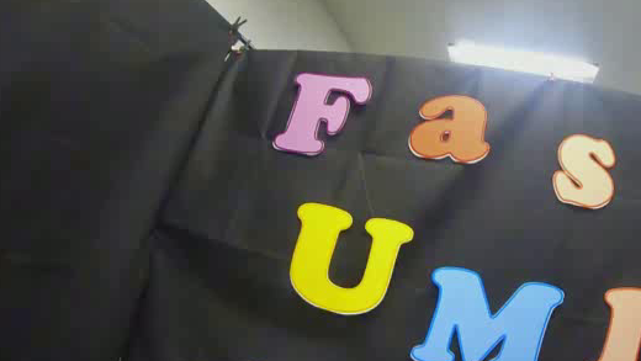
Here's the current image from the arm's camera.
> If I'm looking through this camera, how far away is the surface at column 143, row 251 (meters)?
Around 1.164 m.
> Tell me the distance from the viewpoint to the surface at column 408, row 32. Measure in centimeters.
Close to 278.7 cm.
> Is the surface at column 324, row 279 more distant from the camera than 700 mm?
Yes
